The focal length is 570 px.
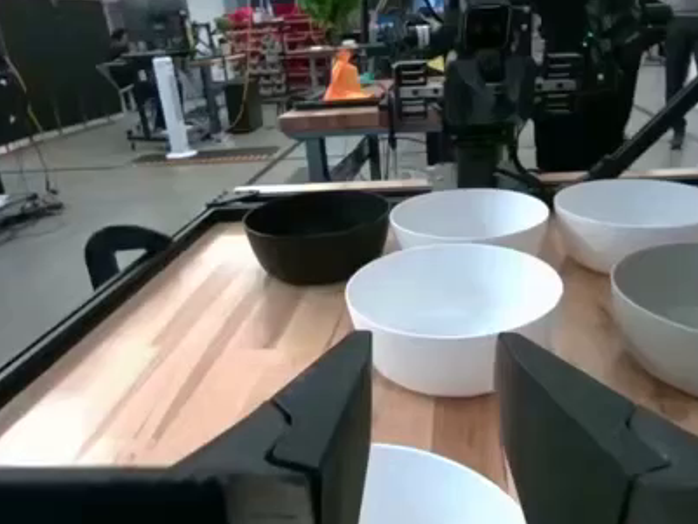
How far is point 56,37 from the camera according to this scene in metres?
5.231

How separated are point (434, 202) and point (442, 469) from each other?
0.394 metres

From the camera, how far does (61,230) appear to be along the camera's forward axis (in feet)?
12.711

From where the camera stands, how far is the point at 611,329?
17.33 inches

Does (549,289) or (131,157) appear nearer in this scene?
(549,289)

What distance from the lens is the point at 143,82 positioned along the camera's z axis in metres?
5.680

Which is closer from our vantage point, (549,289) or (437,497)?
(437,497)

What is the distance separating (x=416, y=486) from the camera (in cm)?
26.5

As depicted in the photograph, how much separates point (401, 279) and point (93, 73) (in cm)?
605.8

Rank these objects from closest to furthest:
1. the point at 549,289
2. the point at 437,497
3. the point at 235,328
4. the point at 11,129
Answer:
1. the point at 437,497
2. the point at 549,289
3. the point at 235,328
4. the point at 11,129

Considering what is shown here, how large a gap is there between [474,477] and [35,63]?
229.51 inches

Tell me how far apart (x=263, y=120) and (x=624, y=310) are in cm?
607.1

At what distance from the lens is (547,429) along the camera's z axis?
0.078 metres

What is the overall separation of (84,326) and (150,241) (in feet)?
0.525

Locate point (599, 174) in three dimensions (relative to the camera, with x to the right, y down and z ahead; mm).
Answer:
(319, -111, 692)

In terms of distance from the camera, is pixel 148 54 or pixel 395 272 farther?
pixel 148 54

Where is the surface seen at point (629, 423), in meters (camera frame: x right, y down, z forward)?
(0.035, 0.020, 0.067)

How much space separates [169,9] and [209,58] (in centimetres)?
51.5

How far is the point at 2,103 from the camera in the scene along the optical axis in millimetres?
4245

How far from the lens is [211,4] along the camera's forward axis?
5.209 m

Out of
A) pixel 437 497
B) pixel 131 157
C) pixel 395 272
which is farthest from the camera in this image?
pixel 131 157

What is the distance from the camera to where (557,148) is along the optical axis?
0.707m

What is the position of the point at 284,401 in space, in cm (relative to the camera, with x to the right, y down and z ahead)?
(-0.8, 1.9, 7.6)
